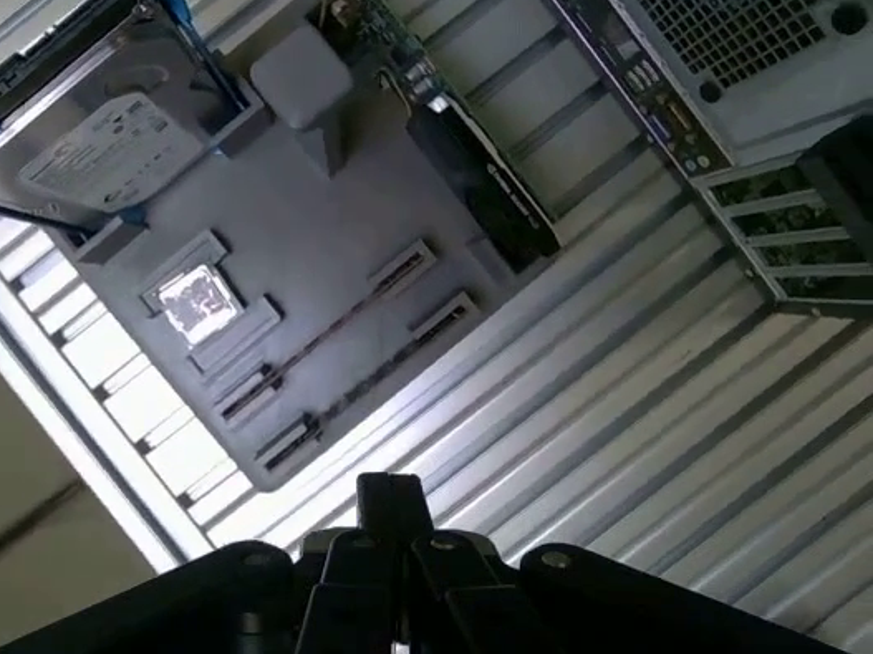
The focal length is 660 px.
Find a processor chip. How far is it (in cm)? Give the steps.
Pixel: (201, 303)
Edge pixels: (178, 275), (217, 330)
Apparent size = √((217 − 178)² + (330 − 275)²) = 67 px
Real size ≈ 3.7 cm
Depth = focal length × real size ÷ apparent size = 660 × 3.7 ÷ 67 = 36.4 cm
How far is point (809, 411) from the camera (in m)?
0.372
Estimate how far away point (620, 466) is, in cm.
37.4
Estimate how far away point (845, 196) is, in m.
0.235
